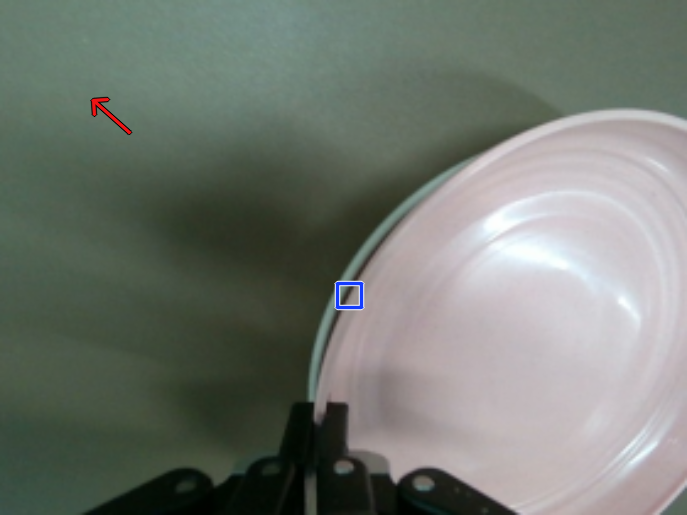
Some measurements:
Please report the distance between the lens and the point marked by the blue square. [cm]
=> That's 15.1 centimeters.
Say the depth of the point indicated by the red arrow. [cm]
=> It's about 15.8 centimeters away.
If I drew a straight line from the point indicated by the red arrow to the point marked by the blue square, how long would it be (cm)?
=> About 10.6 centimeters apart.
